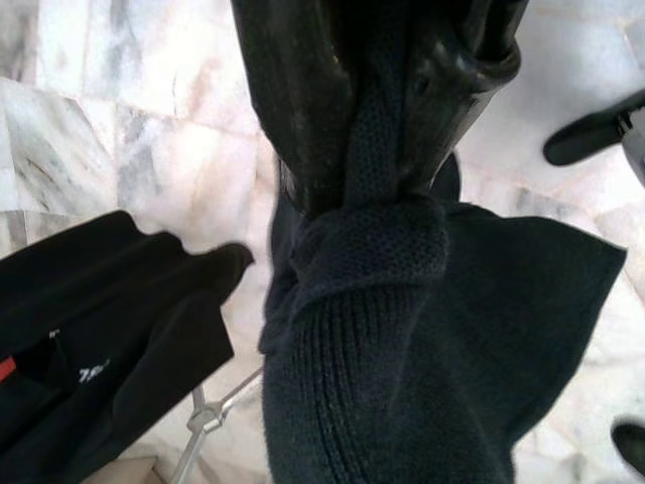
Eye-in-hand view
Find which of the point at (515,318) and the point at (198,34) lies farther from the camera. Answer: The point at (198,34).
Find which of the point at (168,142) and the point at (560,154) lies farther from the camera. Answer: The point at (168,142).
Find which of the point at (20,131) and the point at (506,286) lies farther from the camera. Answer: The point at (20,131).
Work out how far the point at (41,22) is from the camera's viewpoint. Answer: 34.4 inches.
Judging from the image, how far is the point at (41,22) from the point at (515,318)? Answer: 44.4 inches.
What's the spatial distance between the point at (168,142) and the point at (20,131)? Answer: 16.4 inches.
